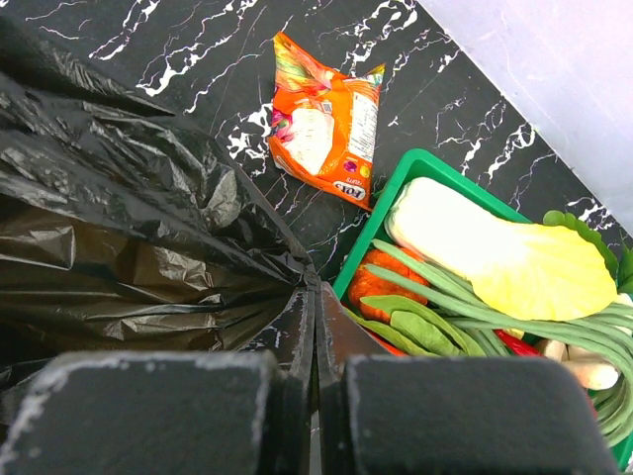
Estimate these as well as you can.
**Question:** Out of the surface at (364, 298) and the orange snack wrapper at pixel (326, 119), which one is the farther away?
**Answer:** The orange snack wrapper at pixel (326, 119)

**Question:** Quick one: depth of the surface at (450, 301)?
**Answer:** 13.6 inches

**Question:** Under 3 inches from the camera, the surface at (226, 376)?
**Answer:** Yes

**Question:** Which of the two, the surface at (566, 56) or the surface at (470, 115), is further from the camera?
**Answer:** The surface at (470, 115)

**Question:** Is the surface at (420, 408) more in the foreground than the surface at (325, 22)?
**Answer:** Yes

